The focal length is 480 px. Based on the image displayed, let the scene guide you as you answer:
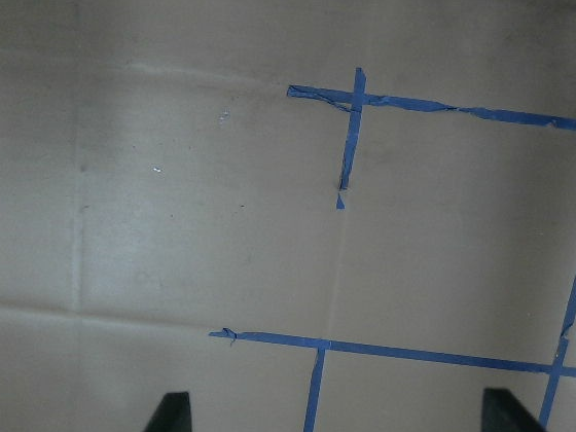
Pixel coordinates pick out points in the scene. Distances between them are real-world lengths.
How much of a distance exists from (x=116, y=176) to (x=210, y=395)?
0.240m

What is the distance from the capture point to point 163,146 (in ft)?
1.463

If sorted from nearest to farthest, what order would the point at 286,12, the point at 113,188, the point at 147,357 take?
the point at 286,12
the point at 113,188
the point at 147,357

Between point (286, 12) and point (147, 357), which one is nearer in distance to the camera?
point (286, 12)

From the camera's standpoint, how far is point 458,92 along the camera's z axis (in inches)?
16.92

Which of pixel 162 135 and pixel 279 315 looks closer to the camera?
pixel 162 135

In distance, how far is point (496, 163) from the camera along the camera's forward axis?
1.444 ft

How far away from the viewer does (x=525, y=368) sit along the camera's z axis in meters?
0.477

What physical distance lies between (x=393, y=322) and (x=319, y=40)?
0.905ft

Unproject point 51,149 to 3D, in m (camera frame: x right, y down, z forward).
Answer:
(-0.218, -0.061, 0.449)

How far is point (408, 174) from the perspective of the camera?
445mm

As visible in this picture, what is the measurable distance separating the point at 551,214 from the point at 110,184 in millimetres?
417

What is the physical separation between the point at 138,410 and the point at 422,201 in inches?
14.16

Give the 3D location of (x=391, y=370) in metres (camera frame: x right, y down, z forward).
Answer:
(0.105, 0.158, 0.481)

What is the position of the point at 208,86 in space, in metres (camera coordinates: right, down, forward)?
(-0.071, -0.116, 0.435)

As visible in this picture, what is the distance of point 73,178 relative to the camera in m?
0.453

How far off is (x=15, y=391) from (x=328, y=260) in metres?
0.352

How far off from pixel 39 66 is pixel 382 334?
40.7 cm

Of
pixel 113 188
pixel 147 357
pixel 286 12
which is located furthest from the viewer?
pixel 147 357

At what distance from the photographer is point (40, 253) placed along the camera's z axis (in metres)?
0.468

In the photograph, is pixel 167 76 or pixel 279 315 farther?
pixel 279 315

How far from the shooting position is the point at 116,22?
42.6 centimetres

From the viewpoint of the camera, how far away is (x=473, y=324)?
470mm
